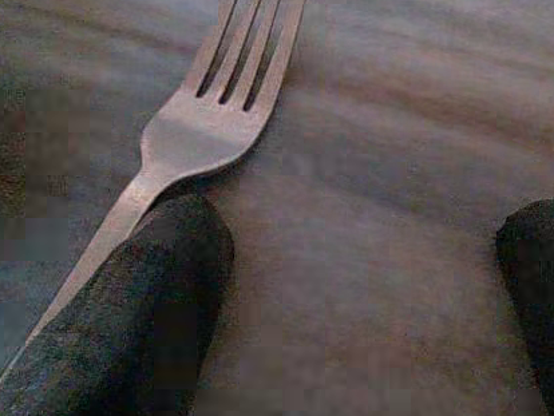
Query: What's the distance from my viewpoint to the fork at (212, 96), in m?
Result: Approximately 0.111 metres
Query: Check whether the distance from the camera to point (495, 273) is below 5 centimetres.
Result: No
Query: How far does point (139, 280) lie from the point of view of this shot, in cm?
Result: Approximately 7.1 centimetres
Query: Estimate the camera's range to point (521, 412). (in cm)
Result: Approximately 8.2 centimetres
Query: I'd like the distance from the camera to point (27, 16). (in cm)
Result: Approximately 12.8 centimetres
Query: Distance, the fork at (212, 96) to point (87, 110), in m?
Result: Approximately 0.025 metres
